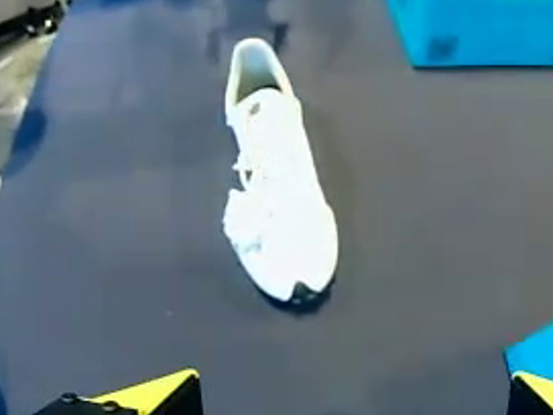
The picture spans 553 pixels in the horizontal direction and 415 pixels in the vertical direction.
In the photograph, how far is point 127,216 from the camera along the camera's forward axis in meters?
0.508

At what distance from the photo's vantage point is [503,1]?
1.515 ft

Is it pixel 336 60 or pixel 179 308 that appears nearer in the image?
pixel 179 308

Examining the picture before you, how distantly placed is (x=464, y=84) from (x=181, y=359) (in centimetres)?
51.4

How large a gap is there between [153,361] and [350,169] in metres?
0.312

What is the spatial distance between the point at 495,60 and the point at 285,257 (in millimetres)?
446

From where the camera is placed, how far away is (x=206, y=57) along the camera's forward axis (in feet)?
2.076

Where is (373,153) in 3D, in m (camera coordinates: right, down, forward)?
(0.117, -0.066, 0.510)

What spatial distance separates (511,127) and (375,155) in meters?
0.201

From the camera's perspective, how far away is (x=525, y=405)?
91 millimetres

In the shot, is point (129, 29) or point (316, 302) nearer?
point (316, 302)

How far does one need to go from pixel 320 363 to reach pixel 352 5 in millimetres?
574

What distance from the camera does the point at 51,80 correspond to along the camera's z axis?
26.34 inches

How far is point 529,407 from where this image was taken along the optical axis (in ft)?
0.288

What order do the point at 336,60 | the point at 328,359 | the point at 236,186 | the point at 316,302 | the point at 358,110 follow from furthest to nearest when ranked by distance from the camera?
the point at 336,60 → the point at 358,110 → the point at 236,186 → the point at 316,302 → the point at 328,359

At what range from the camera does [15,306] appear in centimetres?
46.8

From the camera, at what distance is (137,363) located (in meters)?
0.419

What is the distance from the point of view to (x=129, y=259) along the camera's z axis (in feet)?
1.574

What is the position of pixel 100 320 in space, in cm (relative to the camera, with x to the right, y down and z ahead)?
(-20.4, 12.3, 44.7)

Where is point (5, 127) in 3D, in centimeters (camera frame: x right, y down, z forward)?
(-132.9, -38.7, 174.2)

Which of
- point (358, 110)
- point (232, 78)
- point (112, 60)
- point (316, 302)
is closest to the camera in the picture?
point (316, 302)

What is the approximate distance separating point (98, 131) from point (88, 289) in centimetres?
24.0

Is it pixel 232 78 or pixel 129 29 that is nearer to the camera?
pixel 232 78
